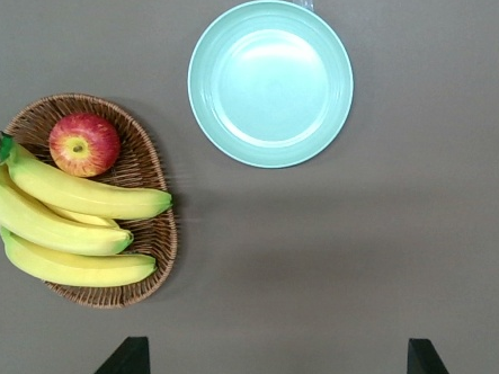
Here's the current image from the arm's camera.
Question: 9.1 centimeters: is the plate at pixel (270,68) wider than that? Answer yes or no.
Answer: Yes.

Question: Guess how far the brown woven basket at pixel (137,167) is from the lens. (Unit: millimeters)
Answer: 553 millimeters.

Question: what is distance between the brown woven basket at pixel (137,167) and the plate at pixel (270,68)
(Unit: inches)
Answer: 8.2 inches.

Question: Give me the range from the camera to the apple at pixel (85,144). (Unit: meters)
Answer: 0.495 meters.

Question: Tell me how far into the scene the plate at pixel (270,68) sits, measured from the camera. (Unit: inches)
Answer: 21.0 inches.

